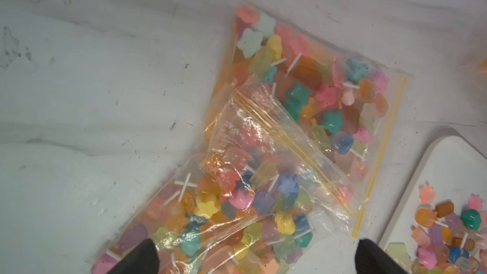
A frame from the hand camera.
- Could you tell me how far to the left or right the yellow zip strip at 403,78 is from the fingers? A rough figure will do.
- 16 cm to the right.
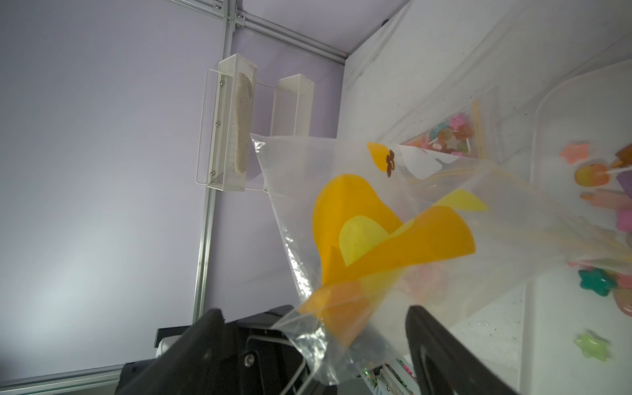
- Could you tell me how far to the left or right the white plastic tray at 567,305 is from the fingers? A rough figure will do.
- 27 cm to the right.
